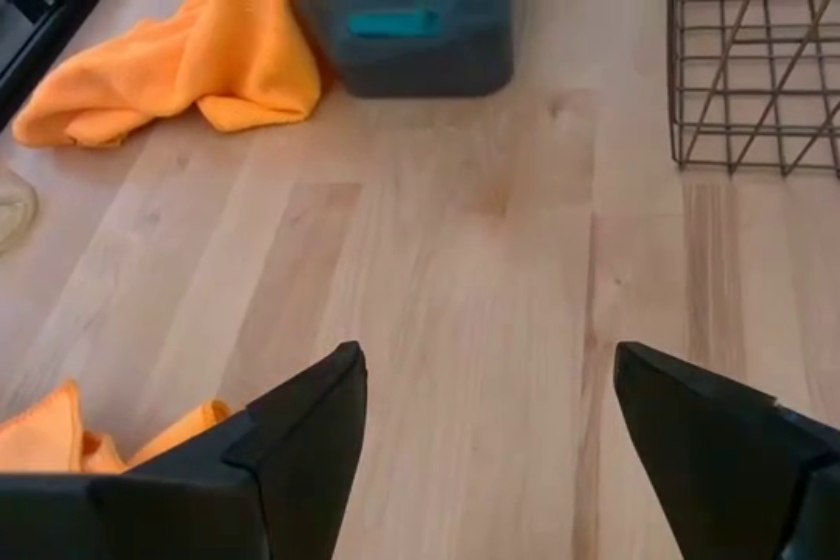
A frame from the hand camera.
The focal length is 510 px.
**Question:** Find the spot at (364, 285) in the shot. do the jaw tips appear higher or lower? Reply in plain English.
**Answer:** The jaw tips are lower in the shot.

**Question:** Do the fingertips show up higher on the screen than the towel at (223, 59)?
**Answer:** No.

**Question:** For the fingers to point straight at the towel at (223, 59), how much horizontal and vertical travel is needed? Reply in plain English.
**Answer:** Move 16.2 cm to the left and 8.3 cm up to align with the towel at (223, 59).

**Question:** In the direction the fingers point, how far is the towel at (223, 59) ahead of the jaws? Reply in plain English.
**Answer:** Still 27.7 cm.

